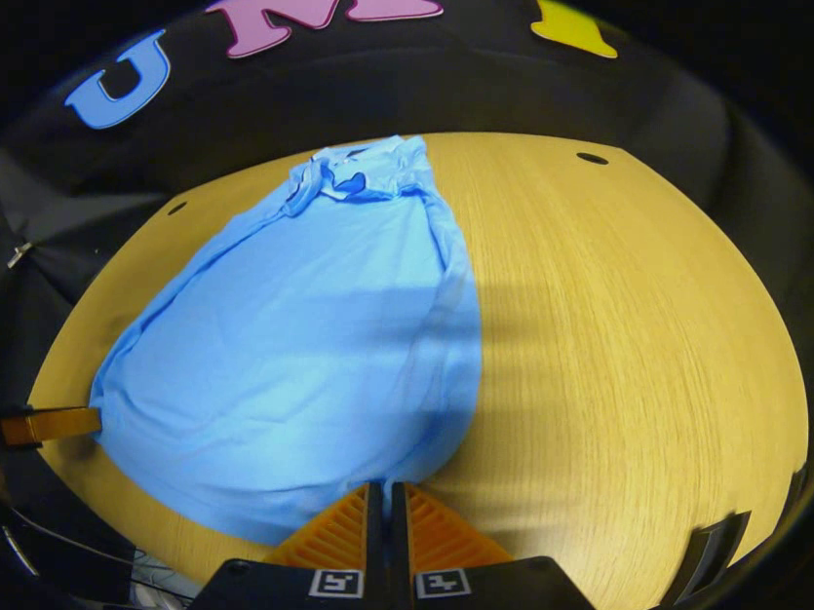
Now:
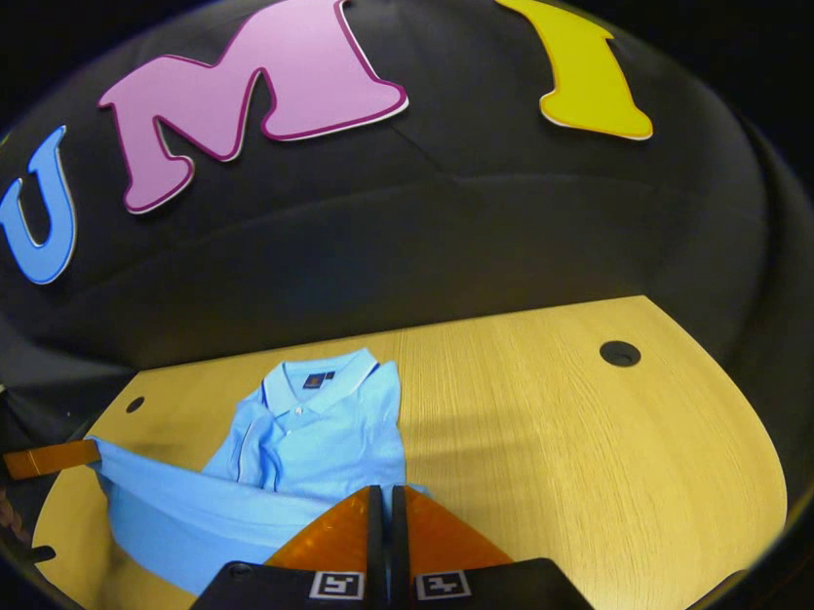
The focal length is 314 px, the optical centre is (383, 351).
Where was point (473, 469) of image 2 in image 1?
[478, 178]
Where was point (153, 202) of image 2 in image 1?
[251, 50]
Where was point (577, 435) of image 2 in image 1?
[547, 176]
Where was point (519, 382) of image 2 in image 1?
[509, 157]
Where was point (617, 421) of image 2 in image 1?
[576, 178]
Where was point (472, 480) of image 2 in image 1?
[477, 181]
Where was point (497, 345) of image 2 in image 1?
[496, 145]
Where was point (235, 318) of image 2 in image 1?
[294, 127]
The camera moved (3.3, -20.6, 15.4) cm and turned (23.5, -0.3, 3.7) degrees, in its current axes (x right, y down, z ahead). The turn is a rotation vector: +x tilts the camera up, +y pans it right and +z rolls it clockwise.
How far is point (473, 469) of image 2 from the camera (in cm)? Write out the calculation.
Match in image 1: (478, 178)
Lens distortion: too large to triangulate
Estimated depth ~ 22.8 cm
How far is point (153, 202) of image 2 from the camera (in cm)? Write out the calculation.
Match in image 1: (251, 50)
Lens distortion: too large to triangulate
Estimated depth ~ 26.1 cm
